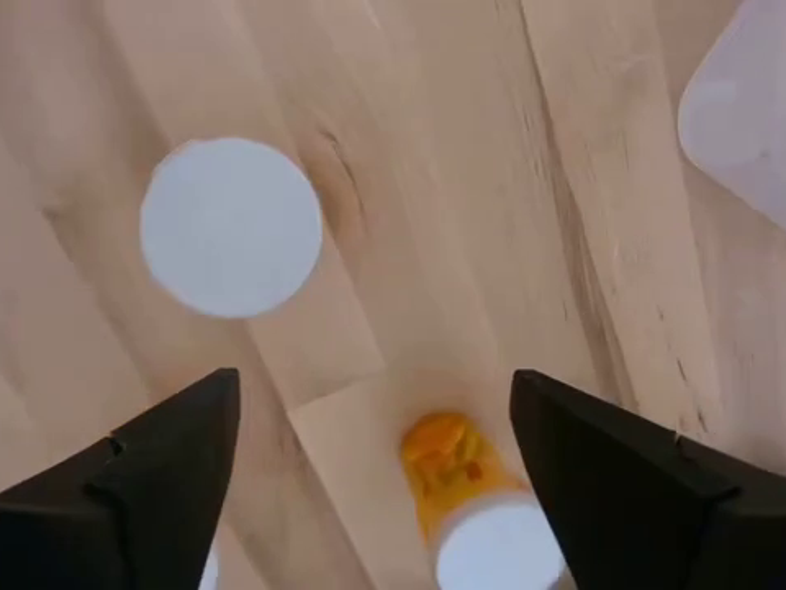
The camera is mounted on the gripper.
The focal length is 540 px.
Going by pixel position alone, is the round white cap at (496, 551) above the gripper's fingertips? No.
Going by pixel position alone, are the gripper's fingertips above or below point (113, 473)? In the shot, the gripper's fingertips are above point (113, 473).
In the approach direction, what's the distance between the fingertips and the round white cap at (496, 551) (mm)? The remaining forward travel before the fingers are even with the round white cap at (496, 551) is 38 millimeters.
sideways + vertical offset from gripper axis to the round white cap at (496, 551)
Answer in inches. In the end effector's frame, pointing the fingers straight at the round white cap at (496, 551) calls for a shift of 1.7 inches right and 3.3 inches down.
